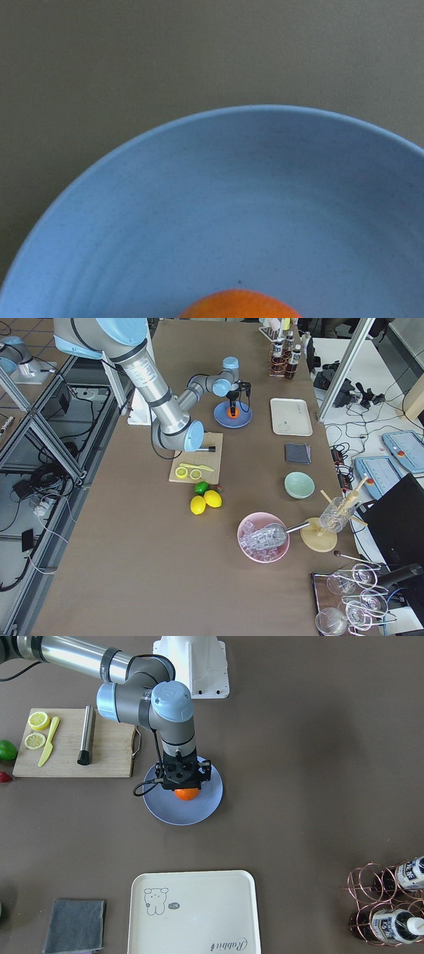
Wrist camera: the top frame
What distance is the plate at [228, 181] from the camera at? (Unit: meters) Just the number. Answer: 0.180
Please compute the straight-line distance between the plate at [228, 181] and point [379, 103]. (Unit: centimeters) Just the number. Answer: 8.2
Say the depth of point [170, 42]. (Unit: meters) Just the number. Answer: 0.197
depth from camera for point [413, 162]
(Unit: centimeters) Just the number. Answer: 15.9
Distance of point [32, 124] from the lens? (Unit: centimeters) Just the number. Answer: 19.5
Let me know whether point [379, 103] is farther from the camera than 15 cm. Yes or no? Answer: Yes
